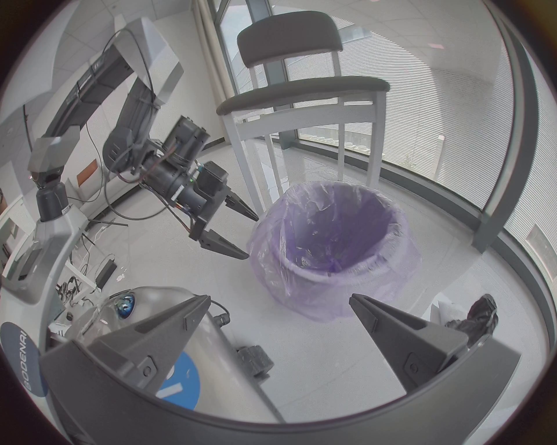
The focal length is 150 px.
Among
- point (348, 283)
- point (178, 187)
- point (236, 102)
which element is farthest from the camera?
point (236, 102)

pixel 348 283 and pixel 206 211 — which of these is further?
pixel 206 211

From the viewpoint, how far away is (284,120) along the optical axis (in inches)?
10.60

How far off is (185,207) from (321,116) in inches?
11.75

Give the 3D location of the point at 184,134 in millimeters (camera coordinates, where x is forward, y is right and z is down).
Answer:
(162, -123, -119)

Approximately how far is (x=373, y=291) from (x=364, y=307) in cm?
9.3

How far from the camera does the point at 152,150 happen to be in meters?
0.161

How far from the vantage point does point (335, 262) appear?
11.20 inches

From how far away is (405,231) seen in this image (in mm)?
160

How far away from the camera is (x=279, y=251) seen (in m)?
0.199

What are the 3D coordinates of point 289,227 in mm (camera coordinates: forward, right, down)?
(271, 21, 7)

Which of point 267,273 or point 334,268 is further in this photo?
point 334,268

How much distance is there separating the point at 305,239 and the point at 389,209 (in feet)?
0.548

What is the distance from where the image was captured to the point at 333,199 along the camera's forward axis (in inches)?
10.98

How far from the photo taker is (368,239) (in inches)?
9.54

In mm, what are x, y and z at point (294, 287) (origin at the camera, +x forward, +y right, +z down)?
(178, 21, 79)

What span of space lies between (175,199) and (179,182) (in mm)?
24

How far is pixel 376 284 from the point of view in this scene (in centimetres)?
14.0

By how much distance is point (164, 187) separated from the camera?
7.09 inches

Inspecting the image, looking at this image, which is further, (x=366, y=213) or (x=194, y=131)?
(x=366, y=213)

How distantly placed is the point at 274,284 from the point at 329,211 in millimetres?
180

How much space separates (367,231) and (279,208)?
165 millimetres

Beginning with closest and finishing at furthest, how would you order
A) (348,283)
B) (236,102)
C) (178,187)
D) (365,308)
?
(365,308) → (348,283) → (178,187) → (236,102)
